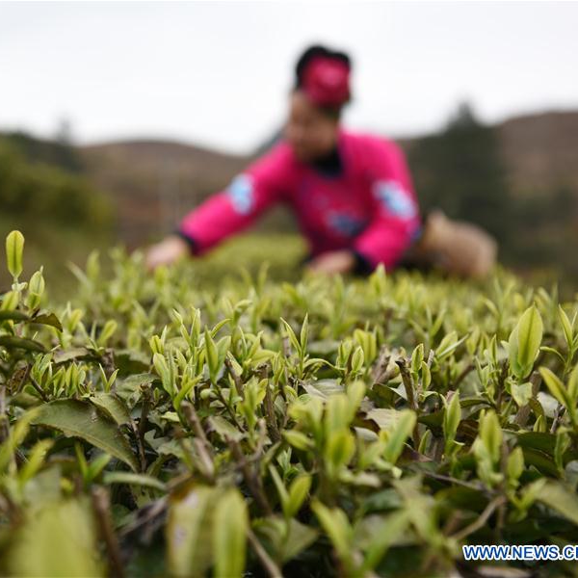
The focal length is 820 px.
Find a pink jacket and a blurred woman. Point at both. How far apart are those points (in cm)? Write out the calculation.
Pink jacket: at (321, 200), depth ≈ 276.4 cm
Blurred woman: at (334, 193), depth ≈ 274.1 cm
Gap in the image plane ≈ 4.7 cm
Depth gap = 276.4 − 274.1 = 2.3 cm
Distance = √(gap in the image plane² + depth gap²) = √(4.7² + 2.3²) = 5.2 cm
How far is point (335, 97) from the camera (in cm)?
253.7
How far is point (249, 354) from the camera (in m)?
1.108
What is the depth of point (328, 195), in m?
2.749
